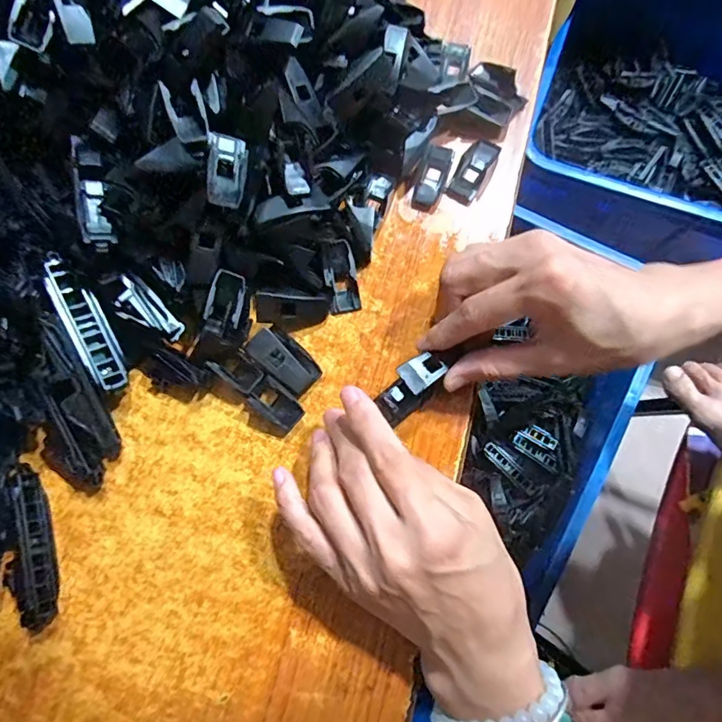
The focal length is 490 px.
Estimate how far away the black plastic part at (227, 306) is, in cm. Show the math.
Opposite edges: (222, 269), (222, 336)
Physical size ≈ 3.6 cm
Size in pixels = 336 - 269 = 67 px
Distance from the camera = focal length × physical size / size in pixels = 490 × 3.6 / 67 = 26.3 cm
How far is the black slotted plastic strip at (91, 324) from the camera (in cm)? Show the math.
Opposite edges: (49, 257), (120, 390)
Physical size ≈ 8.2 cm
Size in pixels = √((120 - 49)² + (390 - 257)²) = 151 px
Distance from the camera = focal length × physical size / size in pixels = 490 × 8.2 / 151 = 26.6 cm
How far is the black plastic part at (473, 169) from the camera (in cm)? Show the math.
Opposite edges: (488, 141), (459, 203)
Physical size ≈ 4.3 cm
Size in pixels = √((488 - 459)² + (203 - 141)²) = 68 px
Distance from the camera = focal length × physical size / size in pixels = 490 × 4.3 / 68 = 31.0 cm
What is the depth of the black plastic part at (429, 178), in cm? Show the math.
Opposite edges: (442, 146), (421, 211)
Physical size ≈ 4.3 cm
Size in pixels = √((442 - 421)² + (211 - 146)²) = 68 px
Distance from the camera = focal length × physical size / size in pixels = 490 × 4.3 / 68 = 31.0 cm
